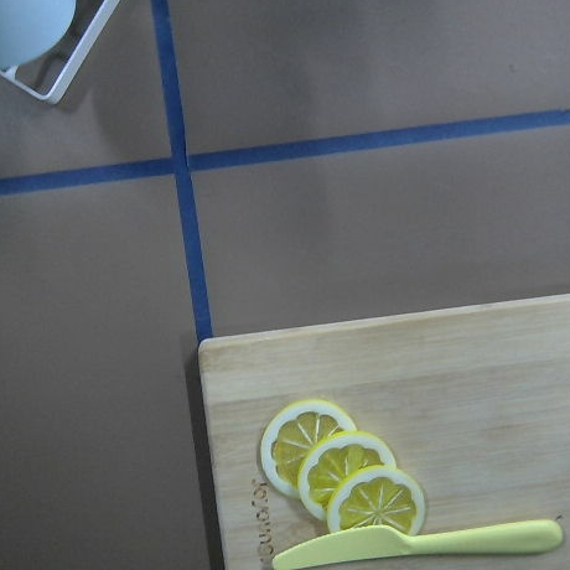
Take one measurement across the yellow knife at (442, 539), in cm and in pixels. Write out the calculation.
True size ~ 16.6 cm
Edges: (287, 550), (561, 532)
Apparent size = sqrt((561 - 287)**2 + (550 - 532)**2) = 275 px
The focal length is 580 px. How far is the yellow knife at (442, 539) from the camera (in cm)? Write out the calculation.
Depth = focal length * true size / apparent size = 580 * 16.6 / 275 = 35.0 cm
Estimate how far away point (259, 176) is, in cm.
34.7
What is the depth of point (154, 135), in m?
0.343
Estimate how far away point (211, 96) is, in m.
0.343
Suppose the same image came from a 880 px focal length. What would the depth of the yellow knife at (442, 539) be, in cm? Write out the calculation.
Depth = focal length * true size / apparent size = 880 * 16.6 / 275 = 53.1 cm
